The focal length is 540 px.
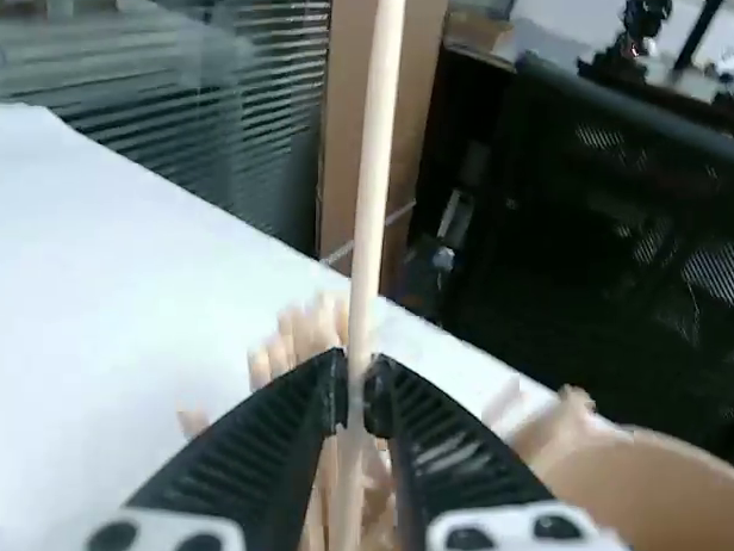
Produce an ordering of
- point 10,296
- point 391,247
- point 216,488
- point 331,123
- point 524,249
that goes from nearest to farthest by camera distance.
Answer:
point 216,488, point 10,296, point 524,249, point 331,123, point 391,247

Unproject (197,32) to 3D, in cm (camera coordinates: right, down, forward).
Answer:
(-26.1, -37.3, 83.8)

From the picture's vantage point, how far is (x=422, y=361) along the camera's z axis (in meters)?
0.40

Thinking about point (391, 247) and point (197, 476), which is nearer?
point (197, 476)

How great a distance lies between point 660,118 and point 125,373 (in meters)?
0.43

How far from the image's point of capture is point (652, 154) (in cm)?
43.4

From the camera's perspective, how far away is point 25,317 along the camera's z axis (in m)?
0.37

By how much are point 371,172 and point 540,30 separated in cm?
200.6

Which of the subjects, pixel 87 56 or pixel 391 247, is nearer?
pixel 87 56

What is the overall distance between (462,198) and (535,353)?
133.1cm

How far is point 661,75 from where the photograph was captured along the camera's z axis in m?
1.12

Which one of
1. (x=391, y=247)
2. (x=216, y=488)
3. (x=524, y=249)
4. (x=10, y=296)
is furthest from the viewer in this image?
(x=391, y=247)

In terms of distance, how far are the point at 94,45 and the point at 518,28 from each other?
4.949ft

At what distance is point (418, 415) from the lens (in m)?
0.11

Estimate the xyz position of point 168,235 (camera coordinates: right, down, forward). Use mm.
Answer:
(-171, -34, 469)

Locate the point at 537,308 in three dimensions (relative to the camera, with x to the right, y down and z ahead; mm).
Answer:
(197, 38, 614)

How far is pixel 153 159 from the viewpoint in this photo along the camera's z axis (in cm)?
85.6

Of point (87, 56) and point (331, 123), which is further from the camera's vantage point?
point (331, 123)

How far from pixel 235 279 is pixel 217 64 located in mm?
587

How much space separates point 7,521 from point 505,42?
1.67 m

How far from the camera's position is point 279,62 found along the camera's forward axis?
101.0 cm

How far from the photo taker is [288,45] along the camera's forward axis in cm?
101.2

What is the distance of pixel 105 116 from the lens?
0.76 meters
